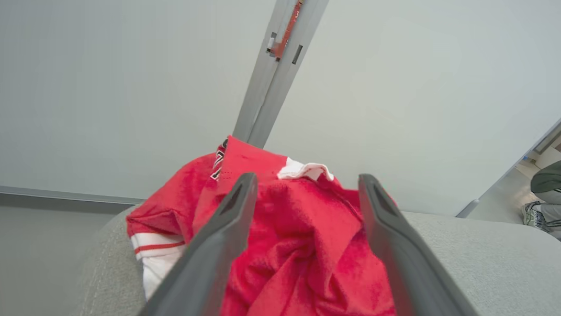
Taking depth into account, the spot at (x=337, y=132) and the clothing at (x=299, y=265) are 49.0 cm apart.
Relative to the camera, the clothing at (x=299, y=265) sits at a depth of 14.9 cm.
The camera is separated from the spot at (x=439, y=33) by 49.8 cm.
The depth at the spot at (x=281, y=215) is 15.6 cm.
From the camera's viewpoint, the farther of the spot at (x=337, y=132) and the spot at (x=187, y=75) is the spot at (x=337, y=132).
When the spot at (x=213, y=31) and the spot at (x=404, y=99) are compared by camera distance, the farther is the spot at (x=404, y=99).
The depth at the spot at (x=46, y=188) is 52.8 cm.
